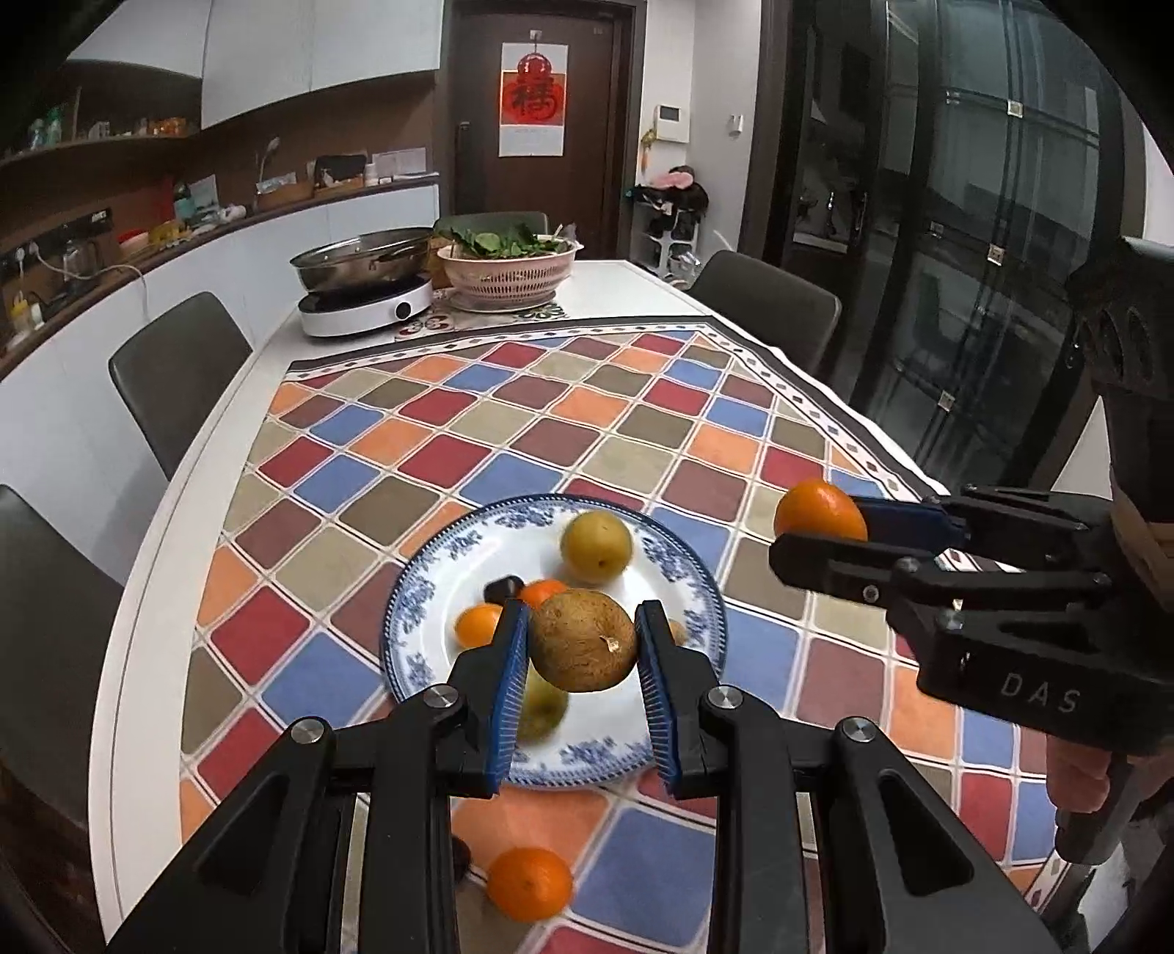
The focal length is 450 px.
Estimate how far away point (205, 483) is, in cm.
36.6
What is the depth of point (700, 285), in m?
0.873
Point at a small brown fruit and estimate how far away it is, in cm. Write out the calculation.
Pixel: (580, 634)
Edge pixels: (529, 641), (635, 641)
Size in pixels = 635 − 529 = 106 px
Real size ≈ 2.7 cm
Distance from the camera = focal length × real size ÷ size in pixels = 450 × 2.7 ÷ 106 = 11.5 cm
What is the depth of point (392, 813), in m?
0.051
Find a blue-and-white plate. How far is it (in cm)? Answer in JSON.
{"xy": [507, 538], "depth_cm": 32.9}
